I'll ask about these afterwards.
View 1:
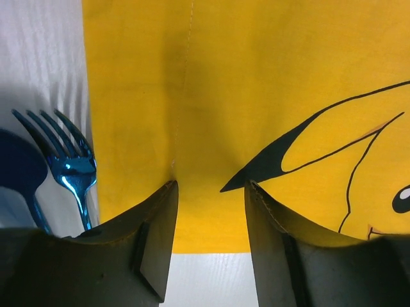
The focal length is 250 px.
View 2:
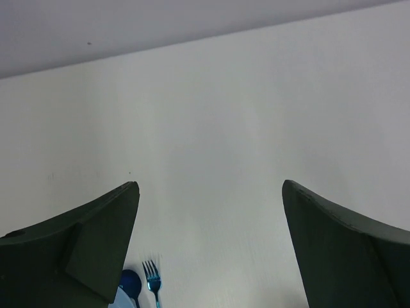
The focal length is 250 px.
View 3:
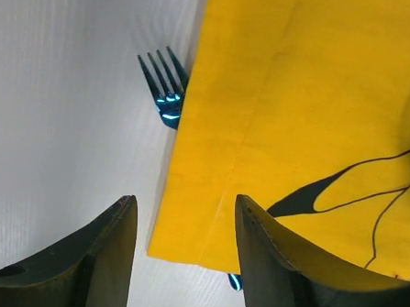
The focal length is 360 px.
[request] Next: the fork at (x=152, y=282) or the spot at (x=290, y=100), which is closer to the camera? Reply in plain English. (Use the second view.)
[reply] Of the fork at (x=152, y=282) and the spot at (x=290, y=100), the shallower in depth is the fork at (x=152, y=282).
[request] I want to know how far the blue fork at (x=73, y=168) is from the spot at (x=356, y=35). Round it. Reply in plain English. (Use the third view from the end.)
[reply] Between the blue fork at (x=73, y=168) and the spot at (x=356, y=35), the distance is 6 inches.
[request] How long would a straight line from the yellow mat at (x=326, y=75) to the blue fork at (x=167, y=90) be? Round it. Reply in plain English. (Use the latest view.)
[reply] Straight-line distance, the yellow mat at (x=326, y=75) to the blue fork at (x=167, y=90): 4 inches.
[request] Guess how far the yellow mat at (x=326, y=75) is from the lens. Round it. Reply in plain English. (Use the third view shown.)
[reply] The yellow mat at (x=326, y=75) is at a depth of 8 inches.
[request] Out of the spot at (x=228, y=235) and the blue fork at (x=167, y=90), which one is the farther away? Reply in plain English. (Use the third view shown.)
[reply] Between the spot at (x=228, y=235) and the blue fork at (x=167, y=90), the object deeper in the scene is the spot at (x=228, y=235).
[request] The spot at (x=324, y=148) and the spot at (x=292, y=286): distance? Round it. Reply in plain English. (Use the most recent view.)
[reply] A straight line from the spot at (x=324, y=148) to the spot at (x=292, y=286) would be 7 inches long.
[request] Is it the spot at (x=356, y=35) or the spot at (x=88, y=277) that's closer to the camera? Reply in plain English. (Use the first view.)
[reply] From the camera's viewpoint, the closer of the spot at (x=356, y=35) and the spot at (x=88, y=277) is the spot at (x=88, y=277).
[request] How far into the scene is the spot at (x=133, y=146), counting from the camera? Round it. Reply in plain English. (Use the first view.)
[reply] Looking through the camera, the spot at (x=133, y=146) is about 5 inches away.
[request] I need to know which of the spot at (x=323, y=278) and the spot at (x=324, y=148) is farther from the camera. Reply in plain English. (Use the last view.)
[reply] Depth comparison of the spot at (x=323, y=278) and the spot at (x=324, y=148): the farther is the spot at (x=324, y=148).
